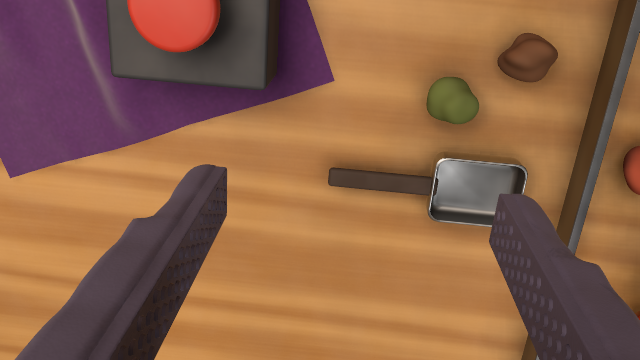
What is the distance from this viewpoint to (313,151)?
0.451 metres

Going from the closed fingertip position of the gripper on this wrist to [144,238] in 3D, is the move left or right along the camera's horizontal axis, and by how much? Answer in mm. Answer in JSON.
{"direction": "left", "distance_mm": 51}

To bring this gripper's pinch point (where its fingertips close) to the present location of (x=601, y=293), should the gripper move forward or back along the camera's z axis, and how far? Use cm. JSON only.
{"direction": "back", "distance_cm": 5.2}

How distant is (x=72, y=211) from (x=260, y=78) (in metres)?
0.235

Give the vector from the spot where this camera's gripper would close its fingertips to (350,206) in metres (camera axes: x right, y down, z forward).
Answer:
(0.014, 0.015, 0.300)

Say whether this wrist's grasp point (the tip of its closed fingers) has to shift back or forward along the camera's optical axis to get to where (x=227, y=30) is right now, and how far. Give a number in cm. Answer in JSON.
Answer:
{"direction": "forward", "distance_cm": 19.7}

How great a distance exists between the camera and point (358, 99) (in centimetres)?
43.2

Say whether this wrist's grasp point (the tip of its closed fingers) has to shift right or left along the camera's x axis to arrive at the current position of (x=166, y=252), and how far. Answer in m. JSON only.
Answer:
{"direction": "left", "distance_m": 0.045}

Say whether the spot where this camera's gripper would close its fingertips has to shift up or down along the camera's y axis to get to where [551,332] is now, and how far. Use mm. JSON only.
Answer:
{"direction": "down", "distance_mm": 25}

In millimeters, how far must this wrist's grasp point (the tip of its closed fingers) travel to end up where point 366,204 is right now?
300

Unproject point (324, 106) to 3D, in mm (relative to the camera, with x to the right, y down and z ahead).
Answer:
(4, -58, 436)

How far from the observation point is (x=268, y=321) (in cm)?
52.0

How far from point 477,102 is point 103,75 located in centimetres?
28.8

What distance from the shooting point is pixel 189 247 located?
0.420 feet

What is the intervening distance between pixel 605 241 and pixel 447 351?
0.172m

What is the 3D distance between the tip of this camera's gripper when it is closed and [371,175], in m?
0.273

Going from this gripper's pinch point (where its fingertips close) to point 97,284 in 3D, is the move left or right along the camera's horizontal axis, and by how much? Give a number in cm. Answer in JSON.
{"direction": "left", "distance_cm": 5.5}

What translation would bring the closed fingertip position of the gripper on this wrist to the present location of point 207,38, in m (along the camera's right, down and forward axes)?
(-0.082, -0.095, 0.174)

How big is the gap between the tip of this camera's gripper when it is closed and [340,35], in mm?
273

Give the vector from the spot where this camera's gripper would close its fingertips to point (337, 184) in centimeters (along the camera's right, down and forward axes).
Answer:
(0.2, -0.4, 27.6)
